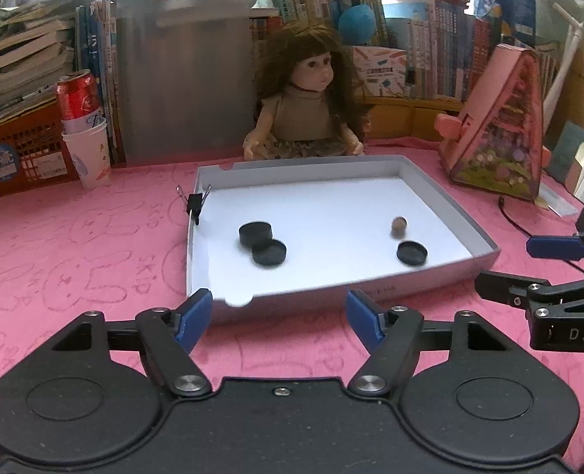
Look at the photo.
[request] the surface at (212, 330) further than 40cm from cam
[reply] no
